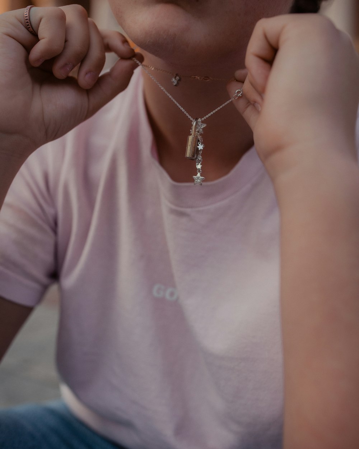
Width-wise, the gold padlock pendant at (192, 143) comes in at 1.0 centimeters.
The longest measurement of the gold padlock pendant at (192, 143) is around 3.7 centimeters.
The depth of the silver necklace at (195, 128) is 67.0 centimeters.
